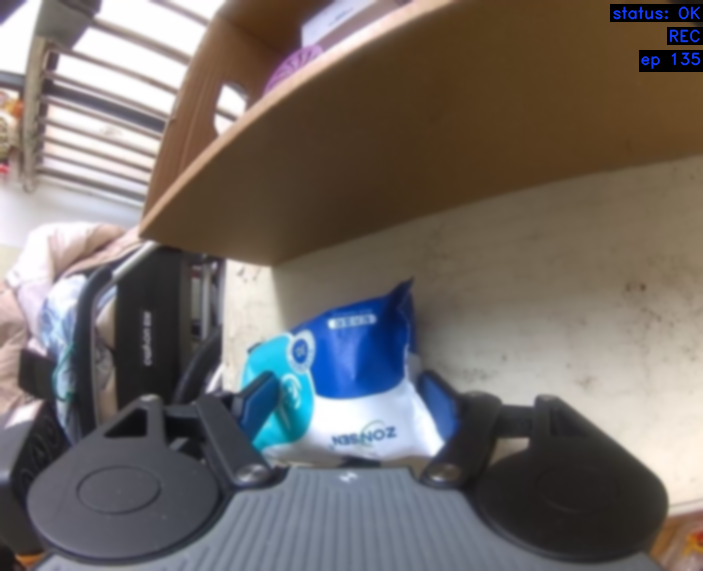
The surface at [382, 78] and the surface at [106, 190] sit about 57.3 inches from each other.
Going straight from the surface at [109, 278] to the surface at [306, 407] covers 17.4 inches.
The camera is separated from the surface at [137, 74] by 21.0 inches.
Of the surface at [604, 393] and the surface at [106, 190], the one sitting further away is the surface at [106, 190].
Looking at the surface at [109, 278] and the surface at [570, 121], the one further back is the surface at [109, 278].
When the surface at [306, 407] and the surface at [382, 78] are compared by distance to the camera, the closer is the surface at [382, 78].
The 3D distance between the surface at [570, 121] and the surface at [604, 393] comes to 4.4 inches.
